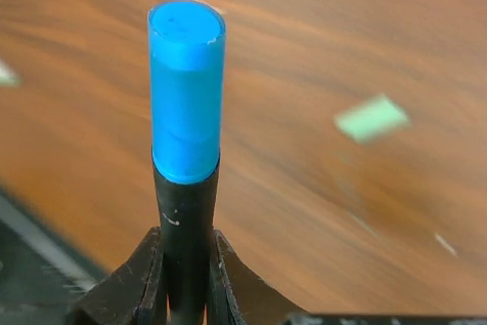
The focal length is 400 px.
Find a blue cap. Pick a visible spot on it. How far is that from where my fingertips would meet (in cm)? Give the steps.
Where the fingertips would meet: pixel (187, 237), depth ≈ 14.9 cm
Blue cap: pixel (186, 29), depth ≈ 7.2 cm
Forward = object depth − fingertip depth = 7.2 − 14.9 = -7.7 cm
Right of the fingertips ≈ 0.1 cm
Down from the fingertips ≈ -4.7 cm
Straight-line distance = √(forward² + right² + down²) = √((-7.7)² + 0.1² + (-4.7)²) = 9.0 cm
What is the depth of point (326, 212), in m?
0.255
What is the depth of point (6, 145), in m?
0.390
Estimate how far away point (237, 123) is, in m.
0.276
